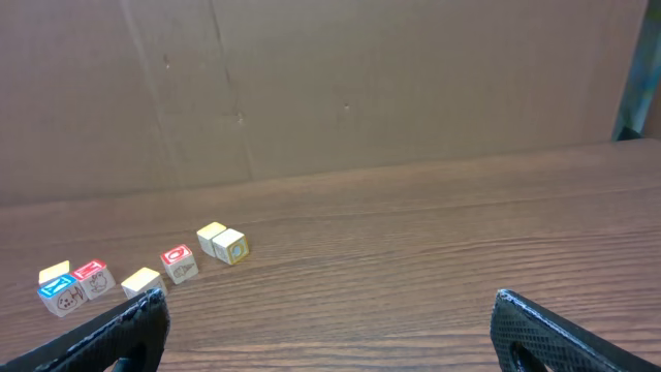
Which side of the fingers is the wooden block at pixel <93, 274> on, and how far over?
a) left: 10.8 inches
b) right: 10.8 inches
-> a
From the tips of the fingers, how far is it to the cream cube at pixel <230, 243>?
a) 3.9 inches
b) 2.1 inches
c) 13.3 inches
d) 7.2 inches
-> c
From the camera, how far is the wooden block at pixel <93, 274>?
a) 28.7 inches
b) 15.3 inches
c) 54.1 inches
d) 8.1 inches
-> b
